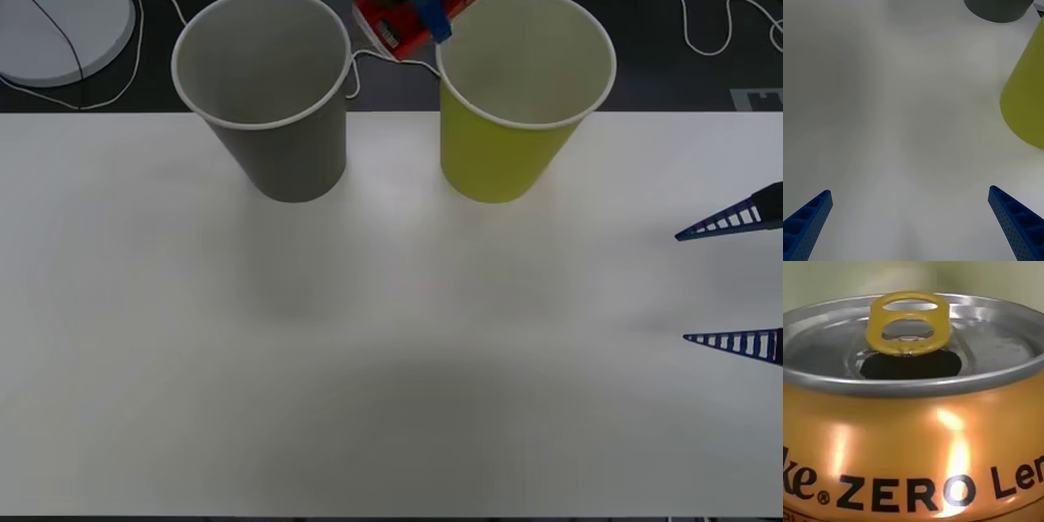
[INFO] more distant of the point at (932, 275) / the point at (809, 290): The point at (932, 275).
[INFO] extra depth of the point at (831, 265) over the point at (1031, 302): 8 cm.
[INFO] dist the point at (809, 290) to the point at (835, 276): 5 cm.
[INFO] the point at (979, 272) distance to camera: 39 cm.
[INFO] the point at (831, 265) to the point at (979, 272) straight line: 13 cm.
